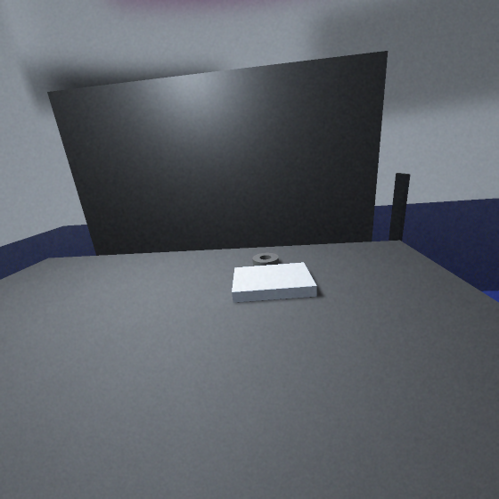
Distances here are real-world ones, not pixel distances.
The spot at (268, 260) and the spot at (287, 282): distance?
0.146 meters

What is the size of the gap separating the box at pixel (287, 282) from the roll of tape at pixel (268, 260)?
0.033 meters

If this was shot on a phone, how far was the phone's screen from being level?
71°

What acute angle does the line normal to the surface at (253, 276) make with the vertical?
0°

